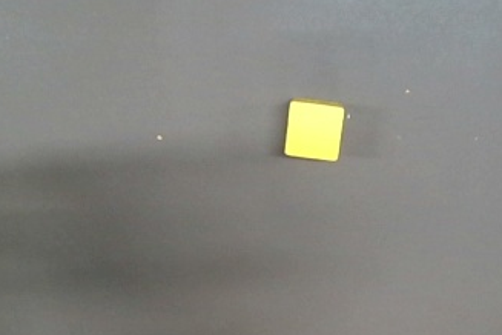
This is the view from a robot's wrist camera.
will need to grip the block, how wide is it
49 millimeters

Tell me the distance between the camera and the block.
542 millimeters

